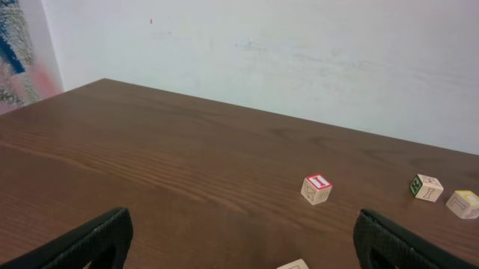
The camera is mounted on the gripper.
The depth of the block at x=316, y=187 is 0.346 m.
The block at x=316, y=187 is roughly 0.042 m across.
